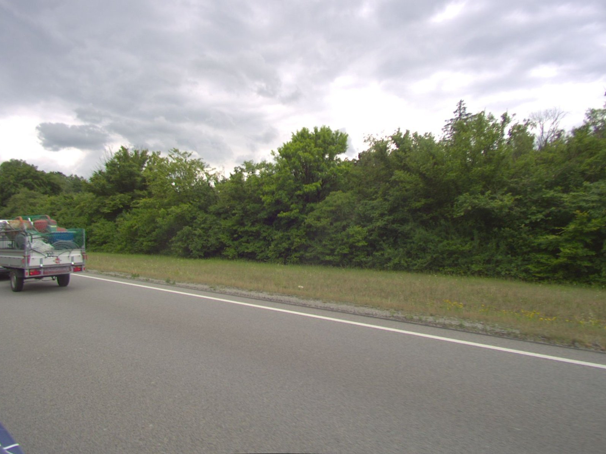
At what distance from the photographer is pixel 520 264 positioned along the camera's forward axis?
16.5 metres

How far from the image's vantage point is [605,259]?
1426 cm

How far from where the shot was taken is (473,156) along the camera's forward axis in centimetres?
1760

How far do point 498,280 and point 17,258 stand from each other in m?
16.7

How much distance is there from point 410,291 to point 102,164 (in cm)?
4034

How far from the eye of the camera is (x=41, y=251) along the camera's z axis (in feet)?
28.9

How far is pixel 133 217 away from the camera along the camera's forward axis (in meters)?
38.5

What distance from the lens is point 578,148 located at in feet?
57.9

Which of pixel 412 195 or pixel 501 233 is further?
pixel 412 195

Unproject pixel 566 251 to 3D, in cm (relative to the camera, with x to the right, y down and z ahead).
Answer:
(1159, 104, 1746)

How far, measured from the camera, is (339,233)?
21816 mm

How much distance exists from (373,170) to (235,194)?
957 cm

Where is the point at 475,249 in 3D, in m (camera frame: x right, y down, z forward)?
(7.67, 0.96, 17.34)

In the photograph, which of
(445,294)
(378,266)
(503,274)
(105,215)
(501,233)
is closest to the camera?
(445,294)

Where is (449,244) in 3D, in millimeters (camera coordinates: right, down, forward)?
(6843, 809, 18261)

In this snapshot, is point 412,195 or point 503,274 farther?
point 412,195

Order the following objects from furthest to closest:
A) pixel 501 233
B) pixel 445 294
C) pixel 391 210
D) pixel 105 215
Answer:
pixel 105 215 > pixel 391 210 > pixel 501 233 > pixel 445 294

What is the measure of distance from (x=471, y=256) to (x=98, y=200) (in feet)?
119

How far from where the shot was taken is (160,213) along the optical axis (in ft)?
112

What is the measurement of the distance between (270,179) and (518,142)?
14.2m

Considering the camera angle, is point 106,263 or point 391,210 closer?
point 106,263

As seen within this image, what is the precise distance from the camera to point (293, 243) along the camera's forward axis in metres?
23.8

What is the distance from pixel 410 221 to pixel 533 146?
281 inches
